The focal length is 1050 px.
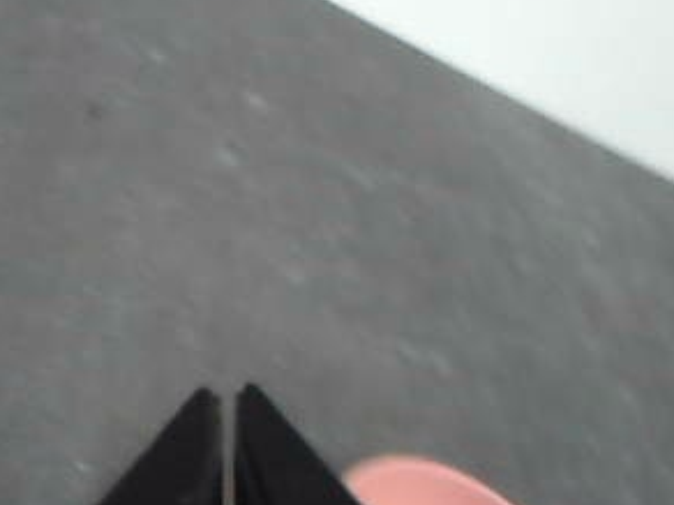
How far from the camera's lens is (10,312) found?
15.22 inches

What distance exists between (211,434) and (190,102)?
471mm

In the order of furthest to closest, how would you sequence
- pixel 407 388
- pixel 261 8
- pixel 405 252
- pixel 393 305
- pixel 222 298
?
pixel 261 8 → pixel 405 252 → pixel 393 305 → pixel 407 388 → pixel 222 298

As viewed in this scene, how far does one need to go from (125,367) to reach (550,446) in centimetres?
23.3

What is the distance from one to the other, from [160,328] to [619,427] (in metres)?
0.28

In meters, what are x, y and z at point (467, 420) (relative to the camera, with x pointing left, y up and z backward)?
(-0.060, -0.079, -0.511)

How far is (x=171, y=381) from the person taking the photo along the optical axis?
0.41m

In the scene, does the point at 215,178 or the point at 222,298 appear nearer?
the point at 222,298

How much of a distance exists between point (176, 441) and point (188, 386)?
31.5 centimetres

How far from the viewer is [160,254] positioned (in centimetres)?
46.2

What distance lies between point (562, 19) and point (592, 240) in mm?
185

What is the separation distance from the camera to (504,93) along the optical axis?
84.6 centimetres

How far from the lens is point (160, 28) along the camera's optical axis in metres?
0.60

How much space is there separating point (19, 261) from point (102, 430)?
0.258 ft

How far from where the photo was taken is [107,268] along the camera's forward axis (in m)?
0.43

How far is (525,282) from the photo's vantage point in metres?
0.64

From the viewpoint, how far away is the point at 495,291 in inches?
24.11

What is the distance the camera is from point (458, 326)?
56.5cm

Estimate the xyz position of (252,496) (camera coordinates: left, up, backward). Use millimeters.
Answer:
(8, -23, -99)

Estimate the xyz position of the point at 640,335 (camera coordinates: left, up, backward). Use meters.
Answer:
(-0.186, -0.050, -0.680)

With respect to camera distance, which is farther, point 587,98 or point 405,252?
point 587,98

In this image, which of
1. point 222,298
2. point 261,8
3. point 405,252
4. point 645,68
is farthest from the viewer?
point 645,68

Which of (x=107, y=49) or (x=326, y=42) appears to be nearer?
(x=107, y=49)
